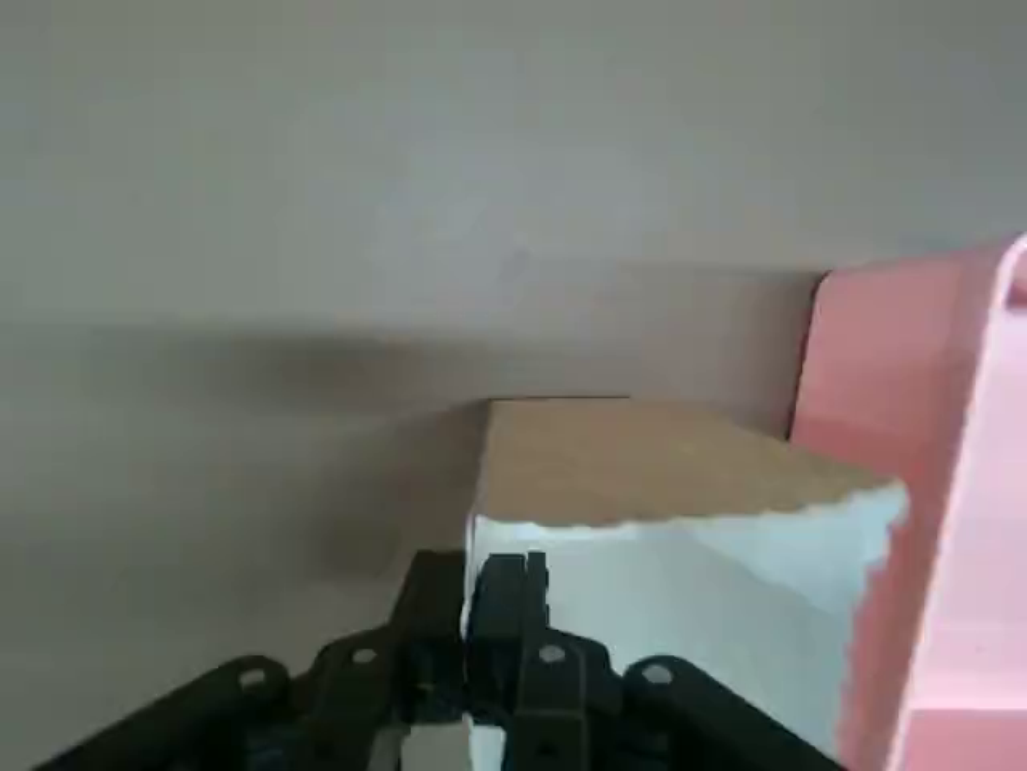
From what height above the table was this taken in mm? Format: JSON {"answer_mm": 264}
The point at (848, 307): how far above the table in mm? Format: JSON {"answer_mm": 30}
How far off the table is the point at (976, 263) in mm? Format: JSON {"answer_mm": 92}
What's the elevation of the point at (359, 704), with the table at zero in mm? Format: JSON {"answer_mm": 180}
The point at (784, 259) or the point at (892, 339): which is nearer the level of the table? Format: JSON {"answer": "point at (784, 259)"}
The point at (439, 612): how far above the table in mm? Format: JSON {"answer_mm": 153}
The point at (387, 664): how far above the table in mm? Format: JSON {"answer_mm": 170}
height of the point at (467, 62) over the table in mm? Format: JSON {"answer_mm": 0}
